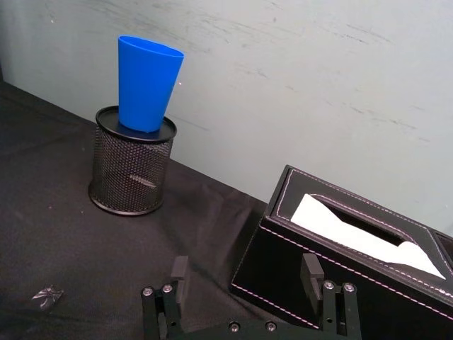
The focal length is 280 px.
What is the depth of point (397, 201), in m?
0.667
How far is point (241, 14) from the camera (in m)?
0.612
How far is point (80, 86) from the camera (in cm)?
81.6
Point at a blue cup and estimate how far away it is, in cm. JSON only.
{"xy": [148, 64], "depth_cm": 24.6}
